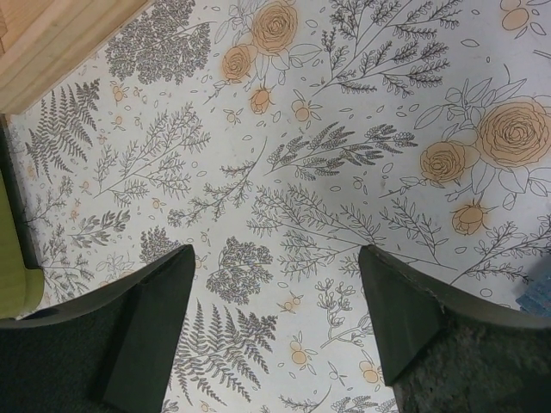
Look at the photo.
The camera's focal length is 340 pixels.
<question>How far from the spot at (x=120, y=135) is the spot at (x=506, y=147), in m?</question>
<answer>0.331</answer>
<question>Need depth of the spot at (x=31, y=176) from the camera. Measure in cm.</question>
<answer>41.7</answer>
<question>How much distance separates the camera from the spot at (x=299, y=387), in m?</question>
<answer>0.276</answer>
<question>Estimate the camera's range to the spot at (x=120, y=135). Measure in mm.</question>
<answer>341</answer>
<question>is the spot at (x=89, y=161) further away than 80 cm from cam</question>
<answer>no</answer>
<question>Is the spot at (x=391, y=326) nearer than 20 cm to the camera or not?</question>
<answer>yes</answer>
